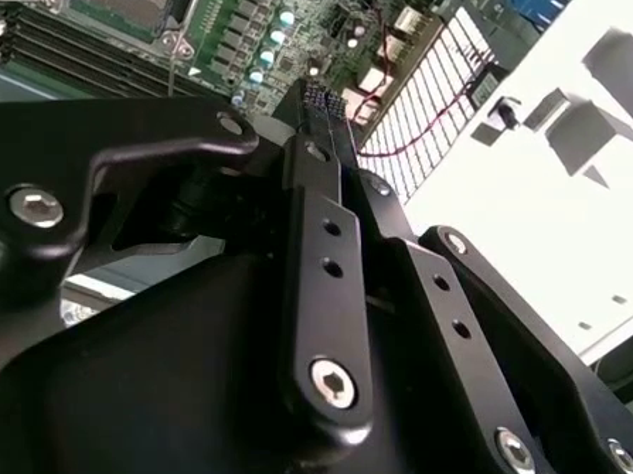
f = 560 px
Question: Where along the depth axis is point column 531, row 70, counting from the camera? Give it in centimetres.
Answer: ~19.0 cm

Question: Now find how far point column 411, row 286 is from point column 531, row 70. Give it in centimetres.
Answer: ~12.1 cm

Question: Where along the depth axis is point column 85, row 232, counting from the camera? Give it in centimetres.
Answer: ~7.4 cm

